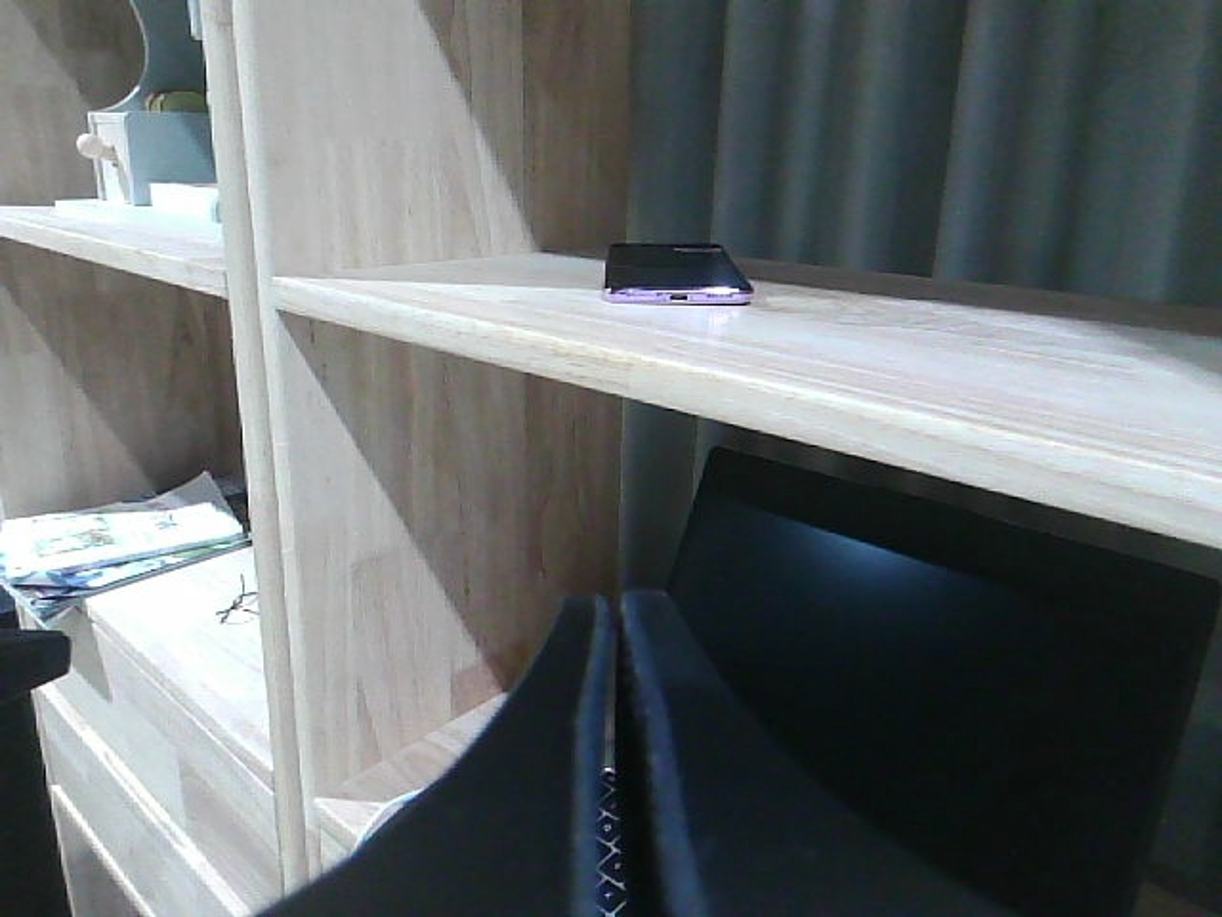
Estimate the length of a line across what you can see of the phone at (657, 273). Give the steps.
Actual span ≈ 7.3 cm
Edge pixels: (606, 273), (739, 273)
Span in pixels = 739 - 606 = 133 px
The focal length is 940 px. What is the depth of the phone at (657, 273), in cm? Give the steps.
Depth = focal length · actual span / span in pixels = 940 · 7.3 / 133 = 51.6 cm
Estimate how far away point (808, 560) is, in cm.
59.5
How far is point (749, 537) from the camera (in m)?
0.621
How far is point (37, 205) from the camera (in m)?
0.936
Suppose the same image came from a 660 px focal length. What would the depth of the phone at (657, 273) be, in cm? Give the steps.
Depth = focal length · actual span / span in pixels = 660 · 7.3 / 133 = 36.2 cm
